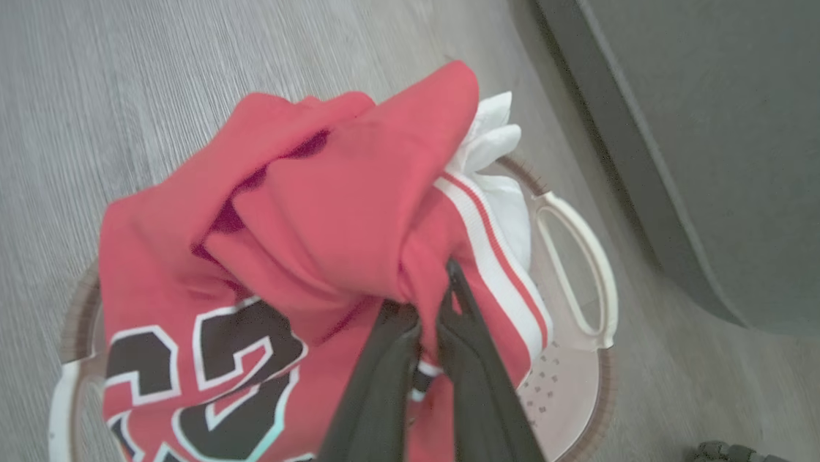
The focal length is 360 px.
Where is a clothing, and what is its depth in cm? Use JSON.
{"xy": [310, 220], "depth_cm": 9.6}
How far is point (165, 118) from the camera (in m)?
0.340
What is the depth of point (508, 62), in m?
0.470
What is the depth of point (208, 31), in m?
0.368
